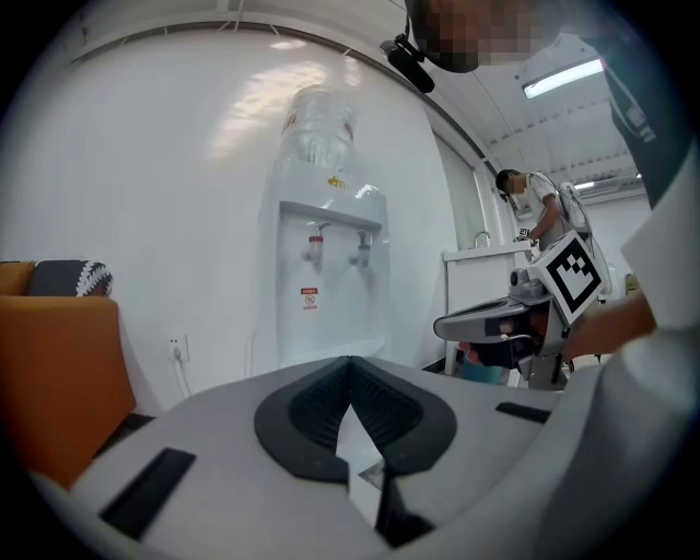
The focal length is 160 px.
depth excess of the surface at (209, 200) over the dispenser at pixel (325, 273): 88 mm
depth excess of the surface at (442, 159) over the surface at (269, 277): 1301 mm
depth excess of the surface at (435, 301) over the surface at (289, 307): 641 mm
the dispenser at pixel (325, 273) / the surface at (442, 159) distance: 2173 mm
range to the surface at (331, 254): 354 mm
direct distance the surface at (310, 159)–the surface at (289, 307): 368 mm
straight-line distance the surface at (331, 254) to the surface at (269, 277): 145 mm
